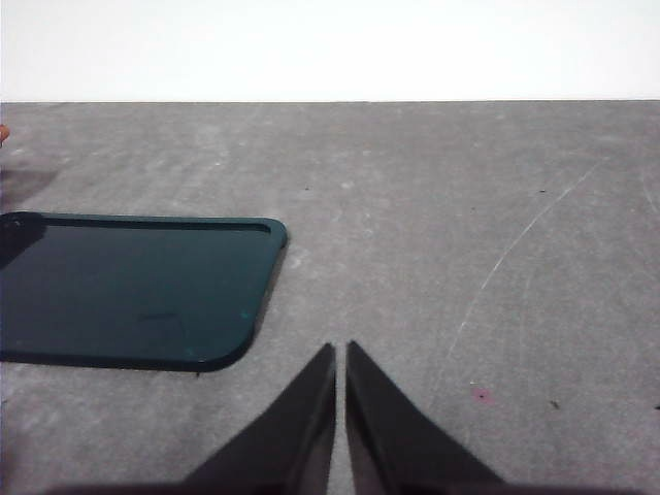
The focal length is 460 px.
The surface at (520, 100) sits 66.6 centimeters from the camera.
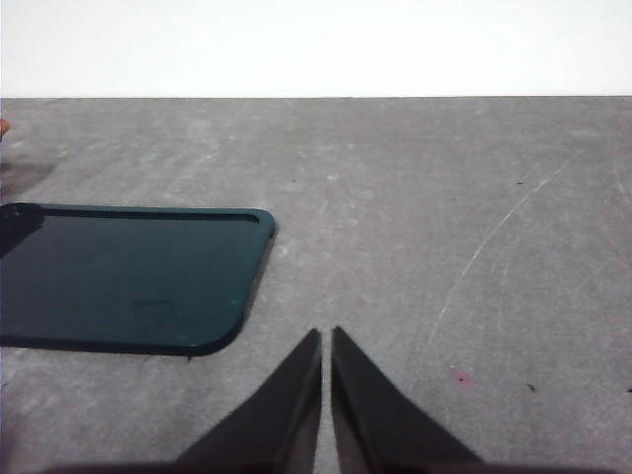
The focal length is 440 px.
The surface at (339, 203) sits 41.8 centimeters from the camera.
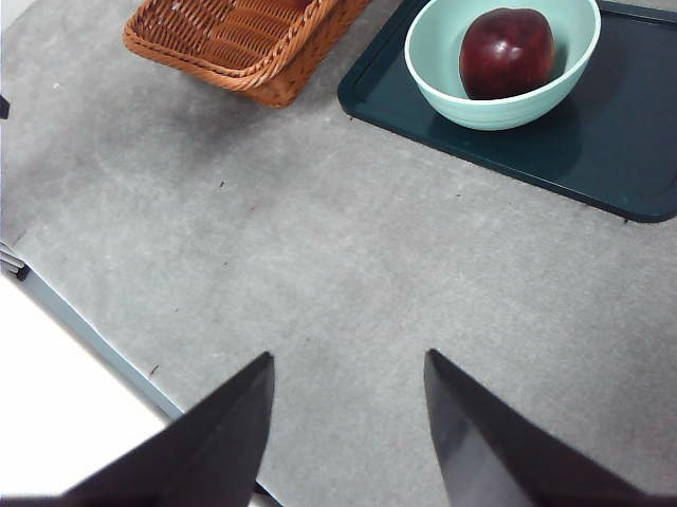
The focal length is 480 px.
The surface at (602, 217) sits 29.8 centimeters from the camera.
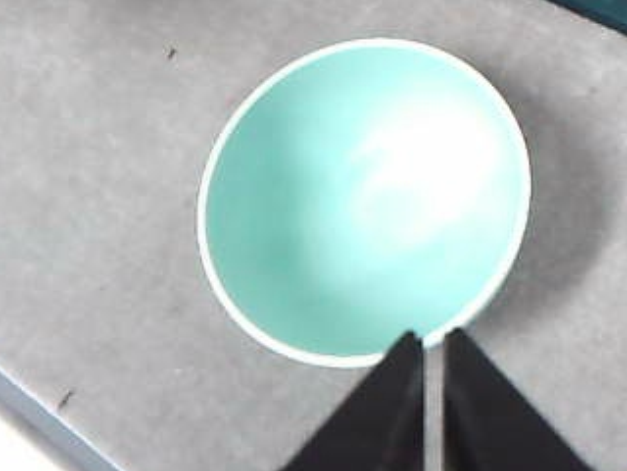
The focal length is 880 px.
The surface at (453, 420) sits 10.3 centimeters from the camera.
